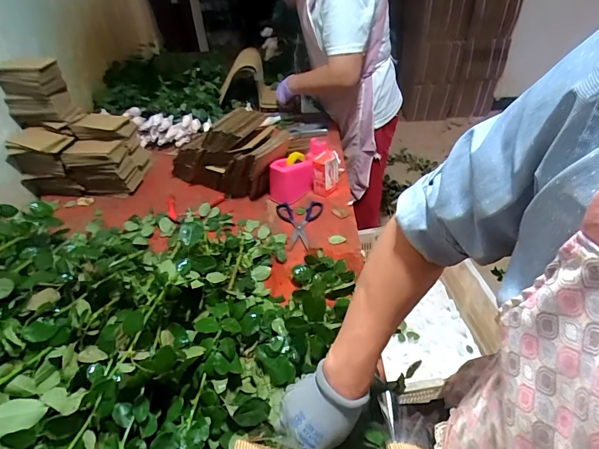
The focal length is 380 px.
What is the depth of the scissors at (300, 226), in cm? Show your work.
Opposite edges: (309, 204), (308, 250)
Physical span parallel to the image plane ≈ 11.5 cm
Span in pixels = √((309 − 308)² + (250 − 204)²) = 46 px
Depth = focal length × physical span / span in pixels = 380 × 11.5 / 46 = 95.0 cm
